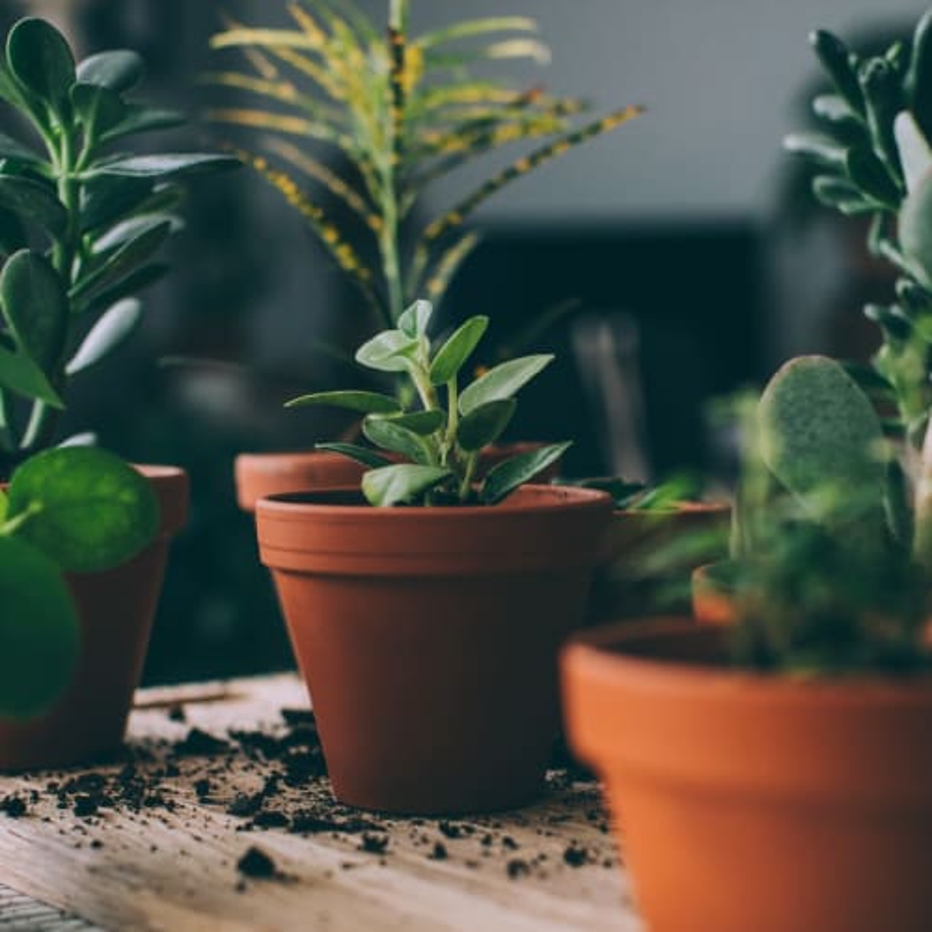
How far off is the pot rim near (435, 513) from the terracotta pot near (433, 636)? -> 3.9 cm
Could you tell me the width of the terracotta pot near (433, 636)? -> 8.9 cm
The pot rim near (435, 513) — how long is it? -> 10.6 cm
Estimate the distance from the camera to the terracotta pot near (433, 636). -> 67.3 cm
